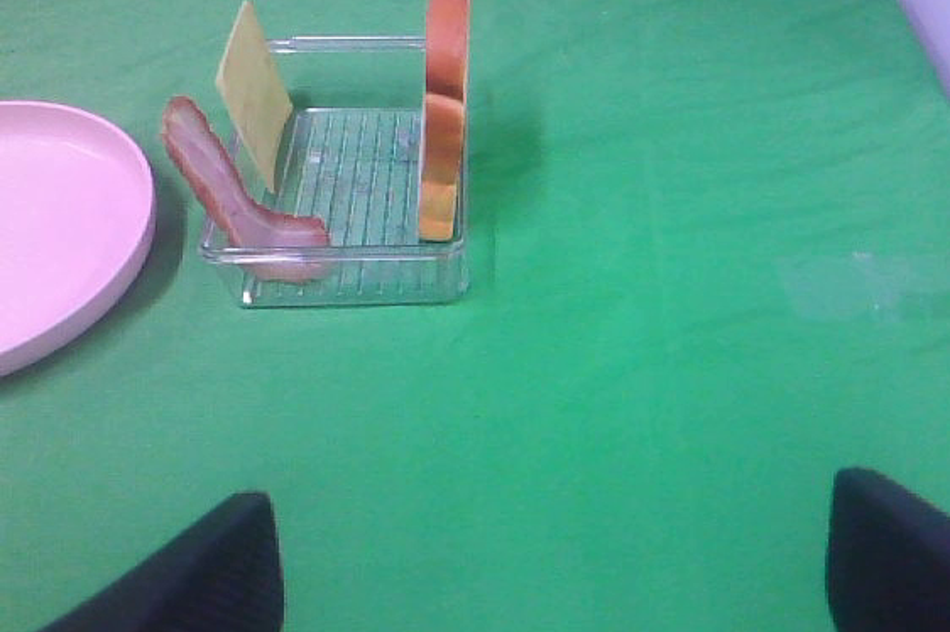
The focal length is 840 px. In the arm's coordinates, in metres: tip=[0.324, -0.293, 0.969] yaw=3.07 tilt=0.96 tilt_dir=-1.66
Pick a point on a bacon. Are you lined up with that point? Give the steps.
Bacon: at (254, 227)
Spot straight below the gripper: below the picture
Offset right in the picture ~ -0.139 m
Offset up in the picture ~ 0.255 m
Picture right, in the arm's axes = (cos(yaw), sin(yaw)) = (cos(3.07), sin(3.07)) = (-0.997, 0.072)
Picture up, in the arm's axes = (-sin(yaw), cos(yaw)) = (-0.072, -0.997)
Move = offset right * picture right + offset up * picture up = -0.139 * (-0.997, 0.072) + 0.255 * (-0.072, -0.997) = (0.120, -0.264) m
New position = tip + move = (0.324, -0.293) + (0.120, -0.264) = (0.444, -0.557) m
Distance to move = sqrt(0.120**2 + (-0.264)**2) = 0.290 m
Lined up (within 0.02 m)? 0.290 >= 0.02, so no
